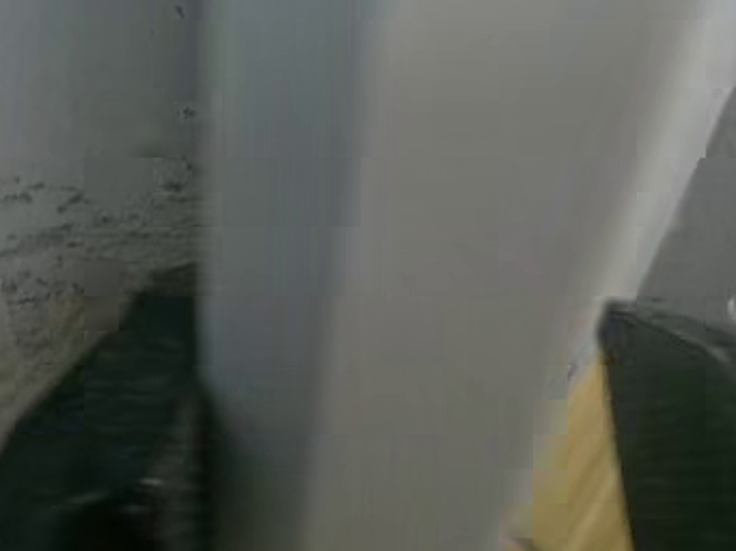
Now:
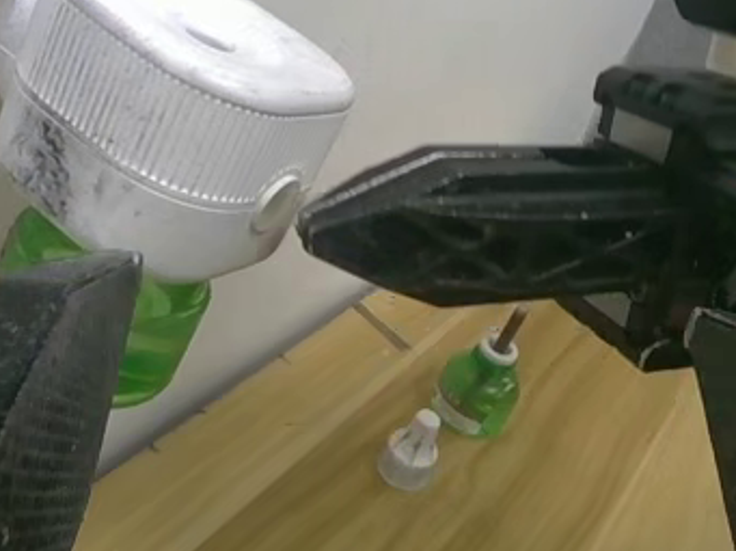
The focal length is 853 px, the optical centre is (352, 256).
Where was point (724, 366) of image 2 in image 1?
on the gripper
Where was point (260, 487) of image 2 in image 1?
out of view
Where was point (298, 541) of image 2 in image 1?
out of view
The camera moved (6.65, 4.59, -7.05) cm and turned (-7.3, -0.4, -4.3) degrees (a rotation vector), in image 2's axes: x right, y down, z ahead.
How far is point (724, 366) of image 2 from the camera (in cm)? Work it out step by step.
In image 1: it moves with the camera, so can't triangulate
Depth ≈ 9.7 cm
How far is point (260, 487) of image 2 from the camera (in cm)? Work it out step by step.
In image 1: out of view, so can't triangulate
Depth ≈ 39.0 cm
